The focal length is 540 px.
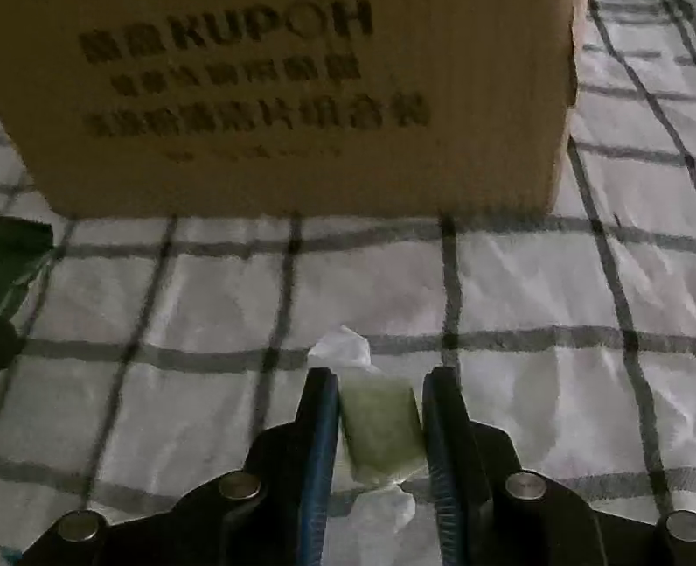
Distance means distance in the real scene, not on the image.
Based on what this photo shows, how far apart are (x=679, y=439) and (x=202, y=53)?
19.1cm

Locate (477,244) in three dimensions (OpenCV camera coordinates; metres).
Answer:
(0.048, -0.014, 0.196)

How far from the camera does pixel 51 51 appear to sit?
15.9cm

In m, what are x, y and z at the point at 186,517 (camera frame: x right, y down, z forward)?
(-0.023, 0.033, 0.068)

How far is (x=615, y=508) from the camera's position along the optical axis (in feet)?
0.421

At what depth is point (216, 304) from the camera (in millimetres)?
196

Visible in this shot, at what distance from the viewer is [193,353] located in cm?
18.4

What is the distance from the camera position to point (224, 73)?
16.2cm

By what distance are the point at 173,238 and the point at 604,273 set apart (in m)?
0.172

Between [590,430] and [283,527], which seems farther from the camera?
[590,430]

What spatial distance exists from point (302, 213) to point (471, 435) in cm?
14.2

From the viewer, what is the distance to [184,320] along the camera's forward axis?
193 millimetres

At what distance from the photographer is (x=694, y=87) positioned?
23.9 centimetres

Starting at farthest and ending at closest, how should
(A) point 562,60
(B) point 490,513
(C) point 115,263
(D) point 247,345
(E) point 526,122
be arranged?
(C) point 115,263 > (D) point 247,345 > (E) point 526,122 > (A) point 562,60 > (B) point 490,513

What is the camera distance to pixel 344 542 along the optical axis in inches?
5.41

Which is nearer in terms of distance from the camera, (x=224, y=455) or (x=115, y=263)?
(x=224, y=455)

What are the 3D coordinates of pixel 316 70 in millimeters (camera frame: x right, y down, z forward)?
(-10, -65, 157)

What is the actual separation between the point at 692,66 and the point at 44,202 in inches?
14.83

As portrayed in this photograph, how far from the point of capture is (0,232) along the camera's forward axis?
0.174 m

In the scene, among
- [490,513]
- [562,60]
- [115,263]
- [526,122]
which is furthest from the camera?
[115,263]

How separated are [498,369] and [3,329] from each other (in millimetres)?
160

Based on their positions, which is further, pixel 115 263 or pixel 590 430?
pixel 115 263
